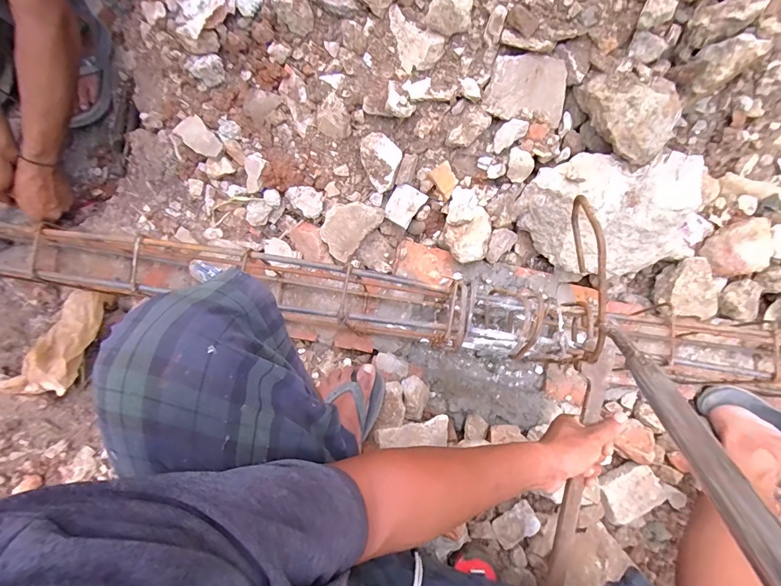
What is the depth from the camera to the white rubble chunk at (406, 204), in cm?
72.0
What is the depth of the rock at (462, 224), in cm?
72.7
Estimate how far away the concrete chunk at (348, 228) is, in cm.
71.3
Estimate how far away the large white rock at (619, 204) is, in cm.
65.3
